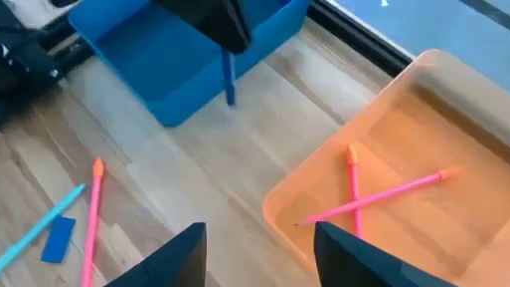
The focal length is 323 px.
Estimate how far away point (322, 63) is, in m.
0.42
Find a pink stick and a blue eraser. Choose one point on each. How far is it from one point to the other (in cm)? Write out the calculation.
Pink stick: at (92, 224), depth ≈ 35.7 cm
Blue eraser: at (59, 239), depth ≈ 35.5 cm
Offset in the image plane ≈ 4.0 cm
Depth offset = 35.7 - 35.5 = 0.2 cm
Total distance = sqrt(offset in the image plane^2 + depth offset^2) = sqrt(4.0^2 + 0.2^2) = 4.0 cm
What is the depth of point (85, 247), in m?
0.35
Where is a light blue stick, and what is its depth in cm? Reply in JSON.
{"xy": [35, 234], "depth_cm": 35.8}
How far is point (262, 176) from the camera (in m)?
0.37
